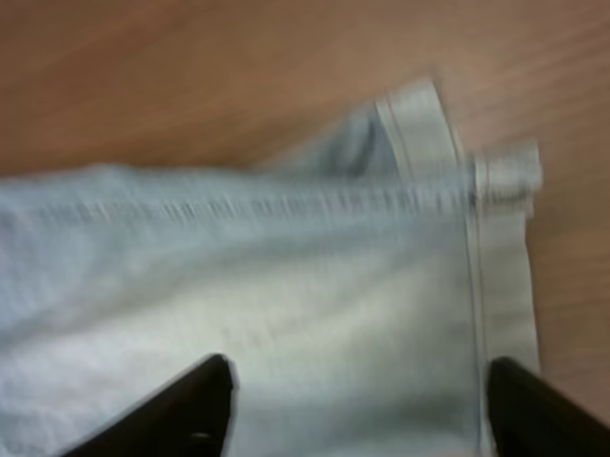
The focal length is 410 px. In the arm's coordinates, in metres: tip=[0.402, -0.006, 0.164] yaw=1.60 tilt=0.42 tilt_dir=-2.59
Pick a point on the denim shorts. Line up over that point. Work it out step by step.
Denim shorts: at (327, 265)
Going straight down, the gripper lands at: (417, 264)
Offset right in the image ≈ -0.058 m
Offset up in the image ≈ -0.002 m
Image right, in the arm's axes = (cos(yaw), sin(yaw)) = (cos(1.60), sin(1.60)) = (-0.029, 1.000)
Image up, in the arm's axes = (-sin(yaw), cos(yaw)) = (-1.000, -0.029)
Move = offset right × image right + offset up × image up = -0.058 × (-0.029, 1.000) + (-0.002) × (-1.000, -0.029) = (0.004, -0.058) m
Target = tip + move = (0.402, -0.006) + (0.004, -0.058) = (0.406, -0.064) m
Distance to move = √(0.004² + (-0.058)²) = 0.058 m
Lined up before moving (within 0.02 m)? 0.058 ≥ 0.02, so no
